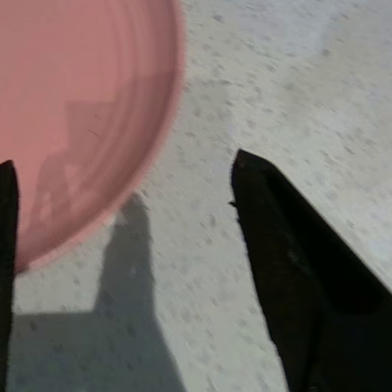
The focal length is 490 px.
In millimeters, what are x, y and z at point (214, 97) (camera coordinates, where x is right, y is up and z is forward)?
(8, 46, 235)

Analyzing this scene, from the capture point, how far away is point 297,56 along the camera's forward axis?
0.252 m

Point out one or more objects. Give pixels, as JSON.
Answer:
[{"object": "counter", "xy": [362, 123]}]

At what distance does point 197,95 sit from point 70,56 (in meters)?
0.064

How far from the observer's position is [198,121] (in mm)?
229

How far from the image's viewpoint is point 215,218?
0.711 ft

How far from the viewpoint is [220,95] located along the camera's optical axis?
23.6cm

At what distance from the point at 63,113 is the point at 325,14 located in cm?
14.9

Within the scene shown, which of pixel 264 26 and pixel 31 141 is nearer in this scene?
pixel 31 141

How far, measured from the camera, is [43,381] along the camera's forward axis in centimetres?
16.6

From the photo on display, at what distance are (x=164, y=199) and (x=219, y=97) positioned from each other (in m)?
0.059

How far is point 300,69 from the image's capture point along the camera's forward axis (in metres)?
0.250

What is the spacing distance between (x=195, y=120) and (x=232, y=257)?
0.065 metres

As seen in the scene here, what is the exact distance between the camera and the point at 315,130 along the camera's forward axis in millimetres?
241

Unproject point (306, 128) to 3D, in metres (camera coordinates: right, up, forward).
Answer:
(0.050, 0.032, 0.240)

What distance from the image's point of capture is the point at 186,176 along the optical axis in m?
0.219
